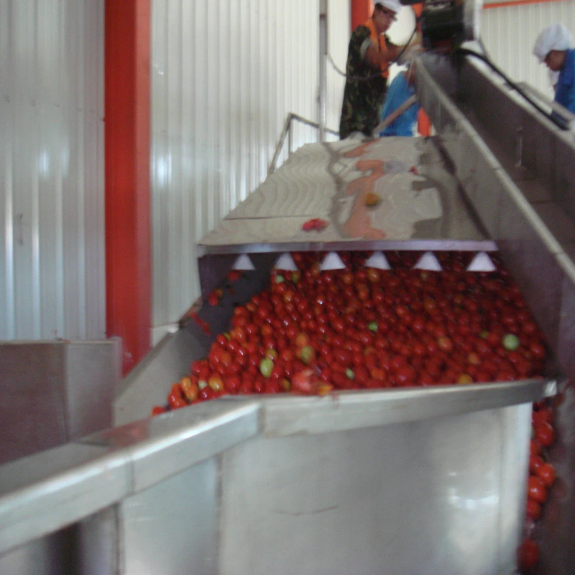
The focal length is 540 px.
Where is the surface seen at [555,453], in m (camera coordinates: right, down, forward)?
(0.98, 0.61, 1.97)

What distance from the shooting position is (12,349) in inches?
92.7

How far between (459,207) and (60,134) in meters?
2.87

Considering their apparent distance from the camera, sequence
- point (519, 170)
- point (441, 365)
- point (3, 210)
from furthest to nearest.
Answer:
point (3, 210)
point (519, 170)
point (441, 365)

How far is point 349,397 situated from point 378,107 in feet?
14.7

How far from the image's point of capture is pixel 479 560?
1.76 metres

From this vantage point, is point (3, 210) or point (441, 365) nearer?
point (441, 365)

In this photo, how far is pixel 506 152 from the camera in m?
2.98

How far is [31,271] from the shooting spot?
3609mm

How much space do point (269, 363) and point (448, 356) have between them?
80 centimetres

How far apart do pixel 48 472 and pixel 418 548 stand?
1.20 m

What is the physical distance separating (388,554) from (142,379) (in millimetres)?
1279

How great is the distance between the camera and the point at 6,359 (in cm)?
235

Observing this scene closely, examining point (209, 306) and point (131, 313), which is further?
point (131, 313)

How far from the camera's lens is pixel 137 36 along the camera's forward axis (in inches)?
166

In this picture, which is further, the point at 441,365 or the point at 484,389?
the point at 441,365

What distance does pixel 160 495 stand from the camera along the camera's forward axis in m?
1.08

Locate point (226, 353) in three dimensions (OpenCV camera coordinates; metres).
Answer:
(-0.29, 0.32, 2.56)

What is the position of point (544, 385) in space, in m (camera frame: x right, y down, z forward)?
(0.90, 0.34, 1.87)

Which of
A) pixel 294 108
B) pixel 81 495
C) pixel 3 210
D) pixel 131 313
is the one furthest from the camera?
pixel 294 108

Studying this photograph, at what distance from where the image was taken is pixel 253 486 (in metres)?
1.30

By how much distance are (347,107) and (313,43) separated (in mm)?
3334

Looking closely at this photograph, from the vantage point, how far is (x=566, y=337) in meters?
1.77
